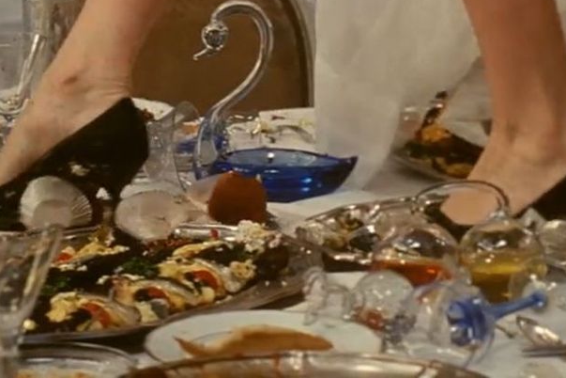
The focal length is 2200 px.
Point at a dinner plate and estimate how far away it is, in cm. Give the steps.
Pixel: (261, 317)
Opposite edges: (146, 338), (370, 330)
Apparent size = √((370 - 146)² + (338 - 330)²) = 224 px
Real size ≈ 19.2 cm
Depth = focal length · real size / apparent size = 2200 · 19.2 / 224 = 188.6 cm
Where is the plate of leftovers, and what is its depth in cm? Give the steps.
Pixel: (162, 277)
Opposite edges: (36, 303), (314, 252)
Apparent size = √((314 - 36)² + (303 - 252)²) = 283 px
Real size ≈ 26.3 cm
Depth = focal length · real size / apparent size = 2200 · 26.3 / 283 = 204.5 cm
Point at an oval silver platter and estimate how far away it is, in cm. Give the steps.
Pixel: (313, 366)
Opposite edges: (130, 374), (484, 377)
Apparent size = √((484 - 130)² + (377 - 374)²) = 354 px
Real size ≈ 27.6 cm
Depth = focal length · real size / apparent size = 2200 · 27.6 / 354 = 171.5 cm
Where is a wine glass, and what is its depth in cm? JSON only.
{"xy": [476, 316], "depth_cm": 190.0}
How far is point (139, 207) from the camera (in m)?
2.29
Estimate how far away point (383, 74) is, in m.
2.81
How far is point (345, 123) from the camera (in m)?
2.76
